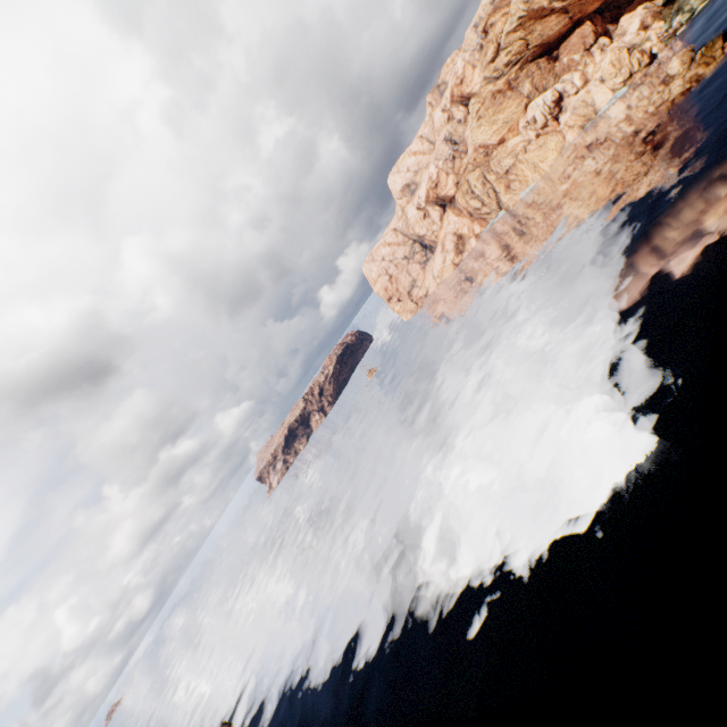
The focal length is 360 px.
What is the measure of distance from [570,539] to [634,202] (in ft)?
160

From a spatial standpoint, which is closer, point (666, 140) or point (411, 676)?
point (411, 676)

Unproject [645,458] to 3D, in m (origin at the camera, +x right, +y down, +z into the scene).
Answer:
(22.39, 7.52, 28.83)

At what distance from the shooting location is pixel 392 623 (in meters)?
43.6

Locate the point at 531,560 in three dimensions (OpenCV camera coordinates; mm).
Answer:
(14865, 17486, 32250)

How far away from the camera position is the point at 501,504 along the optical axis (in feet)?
130

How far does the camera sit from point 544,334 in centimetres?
5231

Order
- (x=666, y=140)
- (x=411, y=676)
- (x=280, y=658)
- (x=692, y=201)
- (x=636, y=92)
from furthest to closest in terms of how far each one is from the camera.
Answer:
(x=636, y=92)
(x=280, y=658)
(x=666, y=140)
(x=692, y=201)
(x=411, y=676)

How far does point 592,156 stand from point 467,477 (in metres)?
75.2

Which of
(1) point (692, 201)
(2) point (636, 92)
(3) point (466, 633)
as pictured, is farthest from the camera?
(2) point (636, 92)

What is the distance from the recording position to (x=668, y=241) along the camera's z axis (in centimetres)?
4147

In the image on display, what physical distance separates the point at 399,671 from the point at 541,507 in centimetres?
2296

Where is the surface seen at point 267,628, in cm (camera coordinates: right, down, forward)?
(-2061, 5696, 7806)

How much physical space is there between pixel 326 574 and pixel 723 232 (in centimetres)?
7488

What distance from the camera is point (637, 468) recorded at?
2889 centimetres

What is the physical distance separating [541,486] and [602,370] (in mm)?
13895

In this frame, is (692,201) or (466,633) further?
(692,201)

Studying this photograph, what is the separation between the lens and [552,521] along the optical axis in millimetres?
32719

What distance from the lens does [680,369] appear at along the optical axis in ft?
101

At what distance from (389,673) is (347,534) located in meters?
32.6

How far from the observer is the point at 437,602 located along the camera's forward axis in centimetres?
3912

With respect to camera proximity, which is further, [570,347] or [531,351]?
[531,351]

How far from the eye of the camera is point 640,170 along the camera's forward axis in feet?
185
